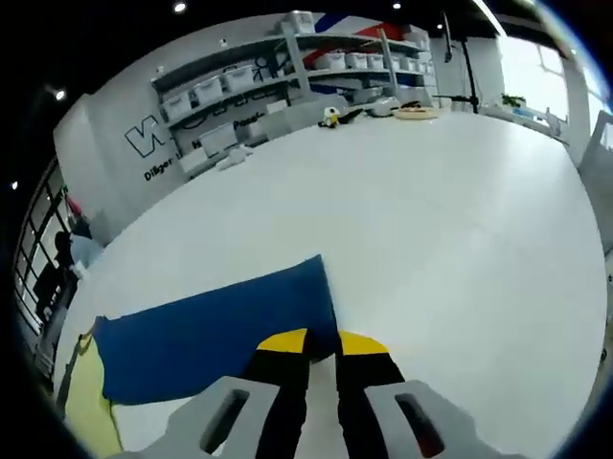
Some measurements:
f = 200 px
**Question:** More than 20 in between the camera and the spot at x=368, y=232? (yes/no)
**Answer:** No

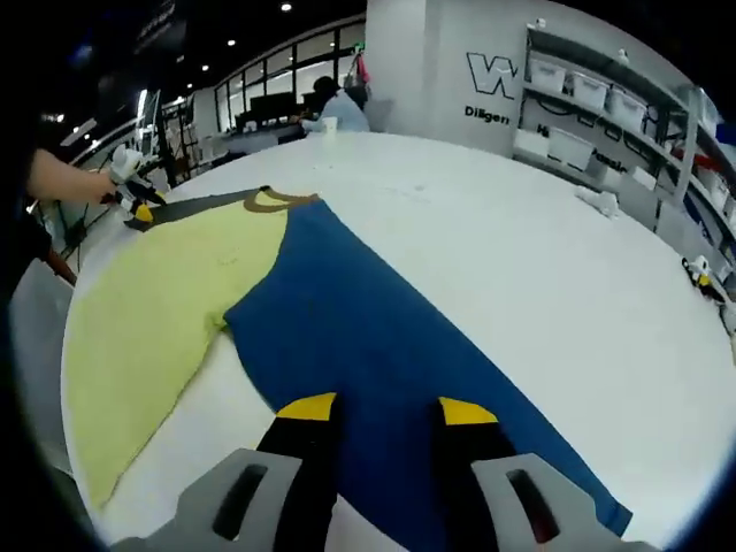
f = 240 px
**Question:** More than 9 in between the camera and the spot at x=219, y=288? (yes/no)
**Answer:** No

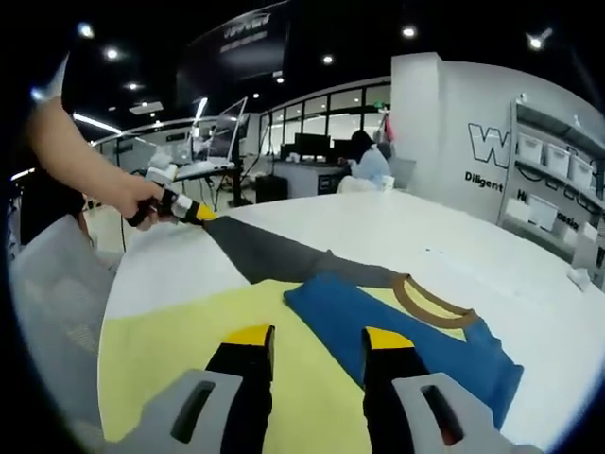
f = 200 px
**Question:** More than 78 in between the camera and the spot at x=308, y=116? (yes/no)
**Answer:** Yes

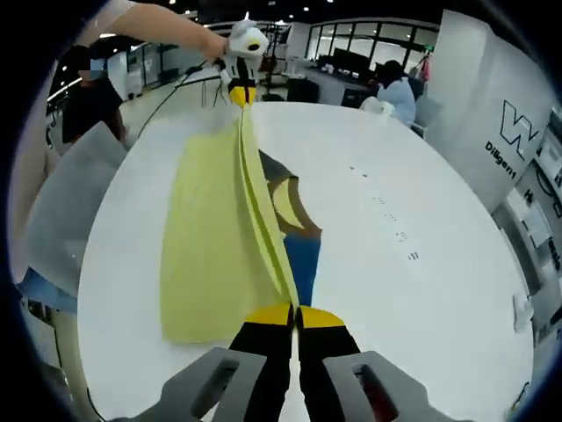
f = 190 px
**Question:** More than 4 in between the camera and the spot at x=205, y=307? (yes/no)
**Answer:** Yes

